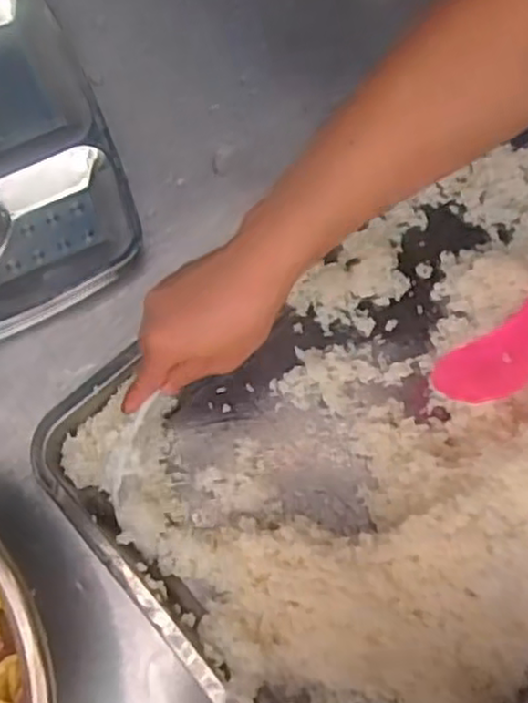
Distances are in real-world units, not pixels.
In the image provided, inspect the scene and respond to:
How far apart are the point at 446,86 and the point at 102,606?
1.452ft

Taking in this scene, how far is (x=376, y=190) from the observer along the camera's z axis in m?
0.397

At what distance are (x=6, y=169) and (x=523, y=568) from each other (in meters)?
0.508

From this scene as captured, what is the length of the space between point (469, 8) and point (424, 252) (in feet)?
1.035

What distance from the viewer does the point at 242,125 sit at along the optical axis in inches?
26.01

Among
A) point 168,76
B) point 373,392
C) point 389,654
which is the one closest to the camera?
point 389,654

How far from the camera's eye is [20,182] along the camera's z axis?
0.593m

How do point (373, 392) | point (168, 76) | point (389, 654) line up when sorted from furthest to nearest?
point (168, 76), point (373, 392), point (389, 654)

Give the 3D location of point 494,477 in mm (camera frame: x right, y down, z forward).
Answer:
(164, 90, 525)

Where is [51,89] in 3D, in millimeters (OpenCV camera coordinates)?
(-191, -234, 631)

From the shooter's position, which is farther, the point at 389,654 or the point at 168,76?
the point at 168,76

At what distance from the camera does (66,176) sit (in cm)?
61.0

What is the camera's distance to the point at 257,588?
1.757ft

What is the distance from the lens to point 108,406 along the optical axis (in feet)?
1.888

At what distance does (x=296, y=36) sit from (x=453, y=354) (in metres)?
0.344

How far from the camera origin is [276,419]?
60.5cm

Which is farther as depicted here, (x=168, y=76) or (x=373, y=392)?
(x=168, y=76)

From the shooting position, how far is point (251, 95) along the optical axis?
0.669m

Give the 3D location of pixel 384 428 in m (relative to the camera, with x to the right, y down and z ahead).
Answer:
(0.095, 0.062, 0.581)

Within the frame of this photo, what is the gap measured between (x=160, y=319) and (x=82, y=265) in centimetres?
18.3

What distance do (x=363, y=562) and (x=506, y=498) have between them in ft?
0.365

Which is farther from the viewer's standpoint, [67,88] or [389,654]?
[67,88]

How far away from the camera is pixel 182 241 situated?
0.635 metres
